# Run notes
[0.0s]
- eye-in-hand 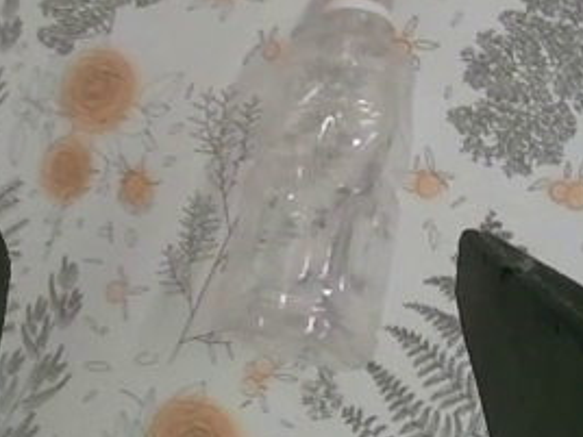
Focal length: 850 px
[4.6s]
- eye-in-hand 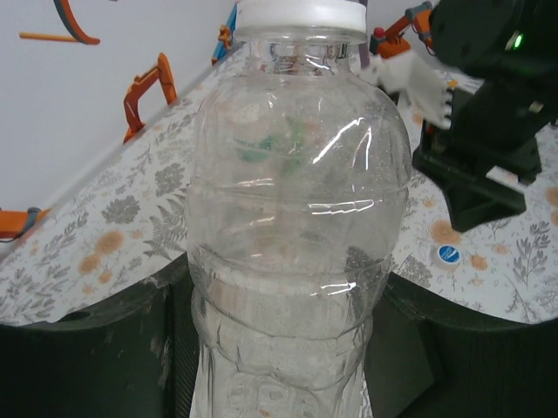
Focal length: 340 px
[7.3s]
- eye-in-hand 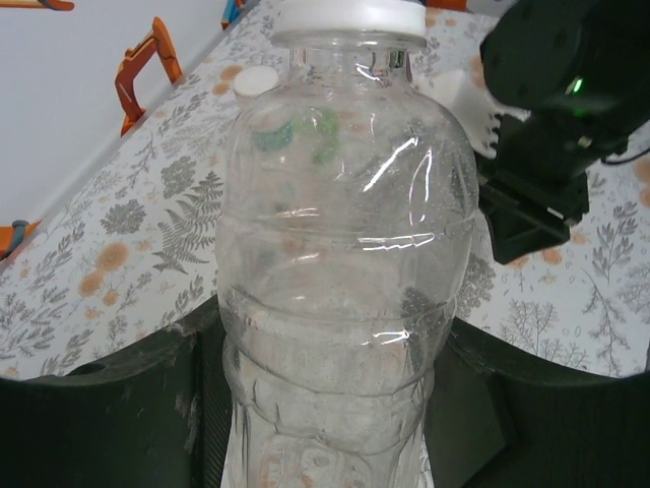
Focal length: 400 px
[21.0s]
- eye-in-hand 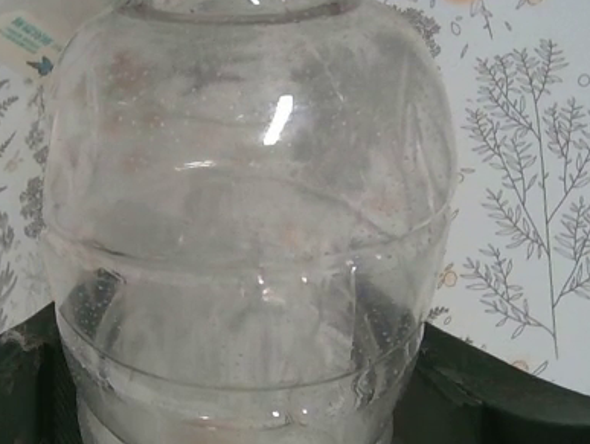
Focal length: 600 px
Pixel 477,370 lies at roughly 0.09 m from the camera.
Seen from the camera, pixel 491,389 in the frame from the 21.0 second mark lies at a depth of 0.08 m.
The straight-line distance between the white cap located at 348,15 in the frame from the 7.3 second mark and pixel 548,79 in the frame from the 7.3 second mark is 0.17 m.
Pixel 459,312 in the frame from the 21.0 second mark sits 0.33 m from the camera.
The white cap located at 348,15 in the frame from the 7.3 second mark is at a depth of 0.07 m.
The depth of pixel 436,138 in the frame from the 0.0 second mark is 0.37 m.
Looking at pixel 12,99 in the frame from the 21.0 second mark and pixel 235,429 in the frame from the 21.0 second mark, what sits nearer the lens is pixel 235,429 in the frame from the 21.0 second mark.
